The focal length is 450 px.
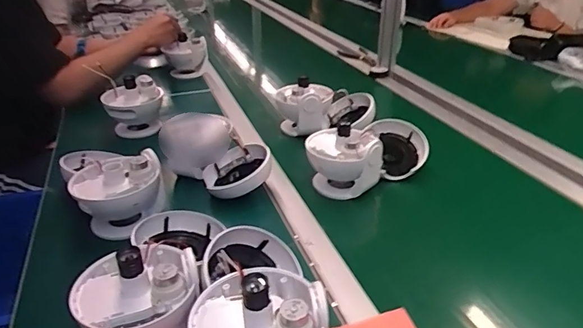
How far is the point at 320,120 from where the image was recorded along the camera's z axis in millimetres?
899

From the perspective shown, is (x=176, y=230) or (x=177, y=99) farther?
(x=177, y=99)

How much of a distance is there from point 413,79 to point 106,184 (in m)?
0.883

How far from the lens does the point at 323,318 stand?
385 mm

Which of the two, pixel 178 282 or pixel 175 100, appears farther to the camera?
pixel 175 100

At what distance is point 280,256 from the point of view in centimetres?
54.0

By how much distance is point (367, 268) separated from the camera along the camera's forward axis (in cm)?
140.1

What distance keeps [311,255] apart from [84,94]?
2.300ft

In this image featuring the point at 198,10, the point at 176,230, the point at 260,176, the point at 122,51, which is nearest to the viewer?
the point at 176,230

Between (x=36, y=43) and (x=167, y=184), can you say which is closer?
(x=167, y=184)

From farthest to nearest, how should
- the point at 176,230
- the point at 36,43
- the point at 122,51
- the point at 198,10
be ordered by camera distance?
1. the point at 198,10
2. the point at 122,51
3. the point at 36,43
4. the point at 176,230

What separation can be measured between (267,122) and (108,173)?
0.510m

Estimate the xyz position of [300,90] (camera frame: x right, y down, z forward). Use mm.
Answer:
(18, -145, 892)

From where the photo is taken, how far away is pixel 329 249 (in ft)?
1.968

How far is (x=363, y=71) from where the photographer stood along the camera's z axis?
1266 mm

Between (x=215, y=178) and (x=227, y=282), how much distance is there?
0.340 meters

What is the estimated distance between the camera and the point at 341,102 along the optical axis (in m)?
0.930

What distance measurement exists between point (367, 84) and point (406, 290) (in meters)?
0.624

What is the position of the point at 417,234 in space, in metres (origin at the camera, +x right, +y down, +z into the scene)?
(0.367, 0.206, 1.303)

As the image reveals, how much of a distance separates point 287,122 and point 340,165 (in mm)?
292

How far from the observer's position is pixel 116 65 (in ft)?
4.046

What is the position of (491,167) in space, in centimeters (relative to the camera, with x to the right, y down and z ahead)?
(50.2, 0.9, 112.3)

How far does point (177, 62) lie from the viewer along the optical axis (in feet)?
3.940
